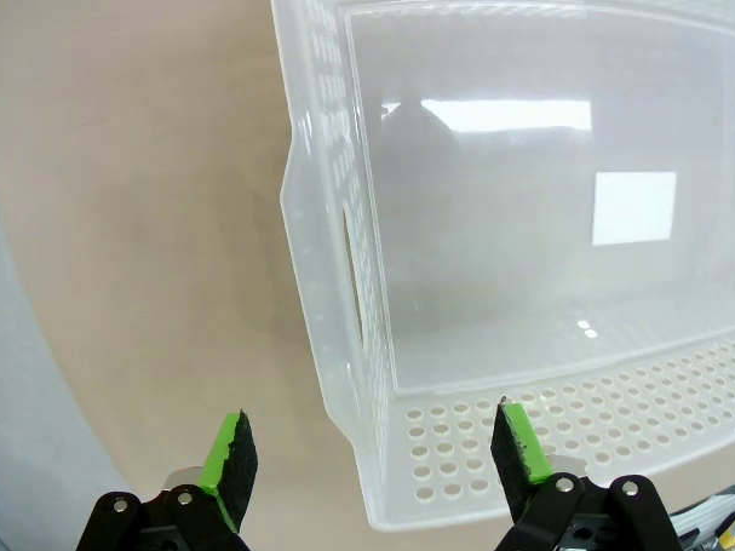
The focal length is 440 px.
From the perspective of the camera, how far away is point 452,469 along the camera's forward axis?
0.592 feet

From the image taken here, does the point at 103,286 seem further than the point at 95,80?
Yes

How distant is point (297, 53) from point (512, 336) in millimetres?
170

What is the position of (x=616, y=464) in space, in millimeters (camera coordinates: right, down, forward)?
(114, 85, 164)

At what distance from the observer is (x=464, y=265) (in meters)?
0.196

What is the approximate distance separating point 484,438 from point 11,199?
0.274m

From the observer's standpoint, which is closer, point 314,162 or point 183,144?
point 314,162

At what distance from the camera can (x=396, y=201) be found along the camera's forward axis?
0.184 m

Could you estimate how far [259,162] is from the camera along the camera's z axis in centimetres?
17.6

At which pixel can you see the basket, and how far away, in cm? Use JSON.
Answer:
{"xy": [327, 305], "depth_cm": 12.2}

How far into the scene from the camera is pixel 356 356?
133 mm

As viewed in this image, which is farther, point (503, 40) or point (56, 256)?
point (56, 256)

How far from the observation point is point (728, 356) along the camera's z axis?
20.3cm

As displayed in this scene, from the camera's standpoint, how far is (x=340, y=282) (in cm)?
12.2

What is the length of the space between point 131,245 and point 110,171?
37 mm

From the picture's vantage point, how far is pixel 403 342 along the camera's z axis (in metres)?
0.212

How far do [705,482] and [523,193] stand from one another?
349 millimetres

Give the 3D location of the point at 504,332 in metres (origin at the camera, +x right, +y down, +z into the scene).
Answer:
(0.069, 0.028, 0.211)
